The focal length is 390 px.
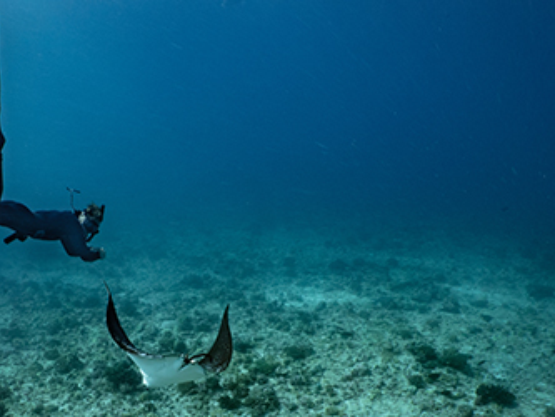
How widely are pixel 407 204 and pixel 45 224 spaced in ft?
178

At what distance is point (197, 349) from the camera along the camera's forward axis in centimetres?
1078

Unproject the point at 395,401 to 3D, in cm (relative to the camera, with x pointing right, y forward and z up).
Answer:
(239, 842, -401)

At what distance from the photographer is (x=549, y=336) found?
480 inches

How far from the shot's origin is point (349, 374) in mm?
9342

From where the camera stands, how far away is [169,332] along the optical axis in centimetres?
1176

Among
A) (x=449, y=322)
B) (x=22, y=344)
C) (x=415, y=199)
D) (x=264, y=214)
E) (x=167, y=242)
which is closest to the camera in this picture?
(x=22, y=344)

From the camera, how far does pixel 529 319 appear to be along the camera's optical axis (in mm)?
13492

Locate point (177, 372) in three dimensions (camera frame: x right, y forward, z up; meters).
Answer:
(-1.04, 3.85, -1.68)

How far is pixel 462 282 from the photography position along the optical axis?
17.5 meters

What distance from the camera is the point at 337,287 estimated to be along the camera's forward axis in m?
16.1

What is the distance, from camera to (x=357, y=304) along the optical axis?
1417 cm

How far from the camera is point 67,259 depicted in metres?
19.9

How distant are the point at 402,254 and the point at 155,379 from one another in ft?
67.0

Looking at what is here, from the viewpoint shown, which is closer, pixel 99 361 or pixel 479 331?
pixel 99 361

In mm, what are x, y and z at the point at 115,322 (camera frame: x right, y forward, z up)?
(-1662, 3773, -1169)

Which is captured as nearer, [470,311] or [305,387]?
[305,387]

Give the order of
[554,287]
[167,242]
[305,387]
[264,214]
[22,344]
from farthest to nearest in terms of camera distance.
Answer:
1. [264,214]
2. [167,242]
3. [554,287]
4. [22,344]
5. [305,387]

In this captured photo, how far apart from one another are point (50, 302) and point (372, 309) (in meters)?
11.9

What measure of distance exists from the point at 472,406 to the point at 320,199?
5482 cm

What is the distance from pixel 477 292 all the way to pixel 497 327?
3.81 metres

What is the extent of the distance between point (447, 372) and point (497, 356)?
2.05 meters

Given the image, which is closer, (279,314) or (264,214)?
(279,314)
